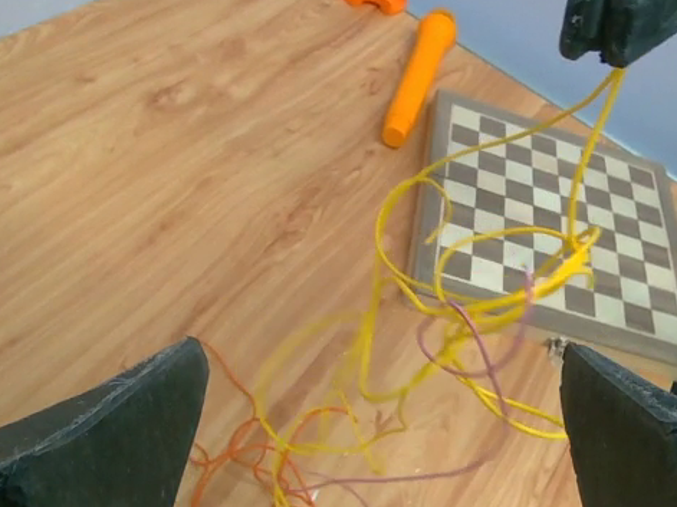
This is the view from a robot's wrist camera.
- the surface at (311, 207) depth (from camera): 582 millimeters
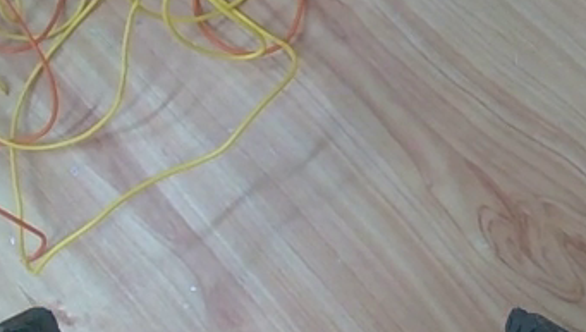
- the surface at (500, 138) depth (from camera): 261 millimeters
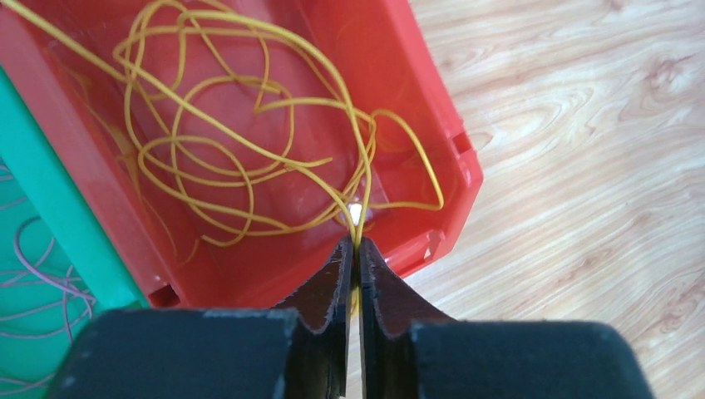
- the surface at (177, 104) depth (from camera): 170 millimeters
